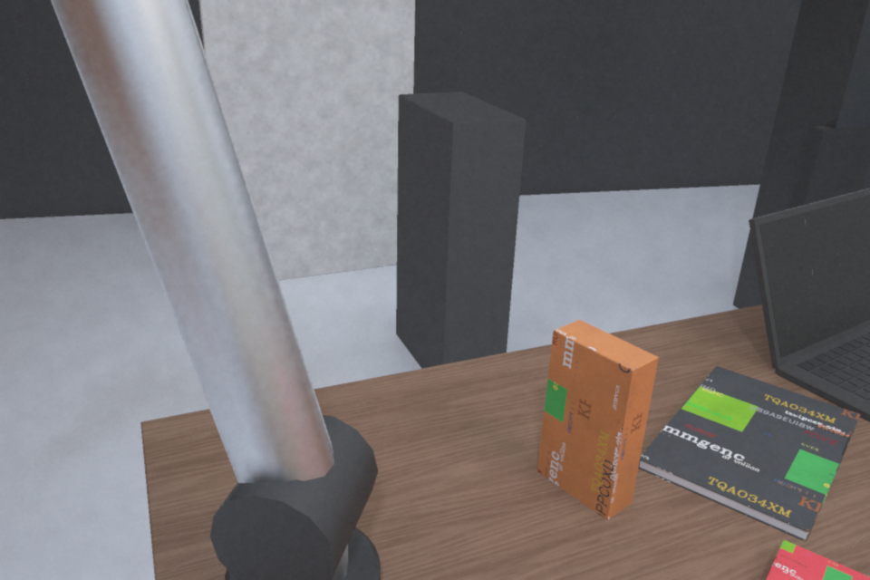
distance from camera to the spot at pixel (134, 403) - 90.5 inches.
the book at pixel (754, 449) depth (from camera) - 30.5 inches.
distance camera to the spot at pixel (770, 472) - 29.2 inches.
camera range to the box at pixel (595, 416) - 26.2 inches.
